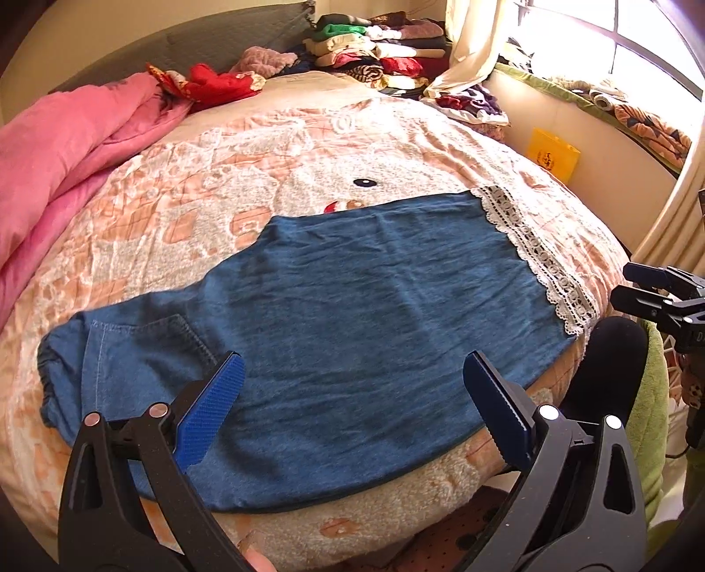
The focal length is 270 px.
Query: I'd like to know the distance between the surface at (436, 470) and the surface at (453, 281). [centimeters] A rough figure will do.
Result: 15
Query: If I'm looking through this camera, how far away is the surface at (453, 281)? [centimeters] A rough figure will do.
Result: 22
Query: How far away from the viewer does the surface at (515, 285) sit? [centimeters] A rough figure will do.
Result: 22
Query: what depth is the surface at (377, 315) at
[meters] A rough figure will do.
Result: 0.20
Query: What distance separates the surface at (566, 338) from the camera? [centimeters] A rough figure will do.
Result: 19
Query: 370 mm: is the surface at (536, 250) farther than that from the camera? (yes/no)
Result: no
